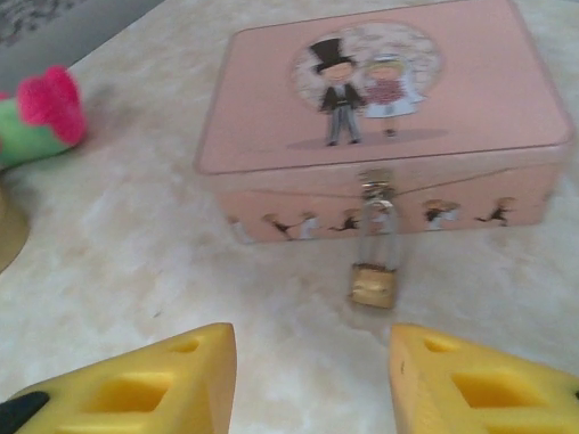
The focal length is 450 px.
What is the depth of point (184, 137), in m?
0.459
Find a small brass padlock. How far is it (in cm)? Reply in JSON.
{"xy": [374, 286], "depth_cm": 29.7}
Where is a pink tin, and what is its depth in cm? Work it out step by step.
Location: (384, 92)
Edge pixels: (203, 131), (562, 107)
Span in pixels = sqrt((562 - 203)^2 + (131 - 107)^2) = 360 px
Real span ≈ 24.1 cm
Depth = focal length * real span / span in pixels = 450 * 24.1 / 360 = 30.1 cm
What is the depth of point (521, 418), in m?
0.058
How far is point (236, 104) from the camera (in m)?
0.340
